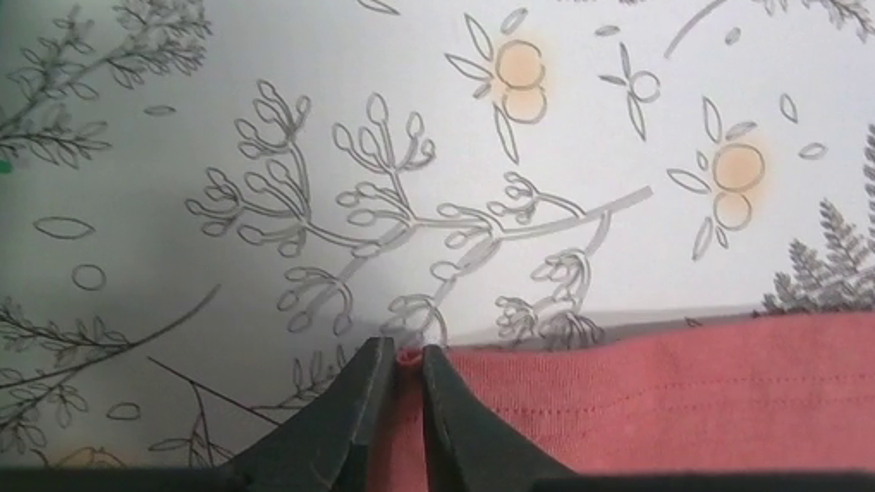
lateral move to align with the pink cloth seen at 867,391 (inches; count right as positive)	5
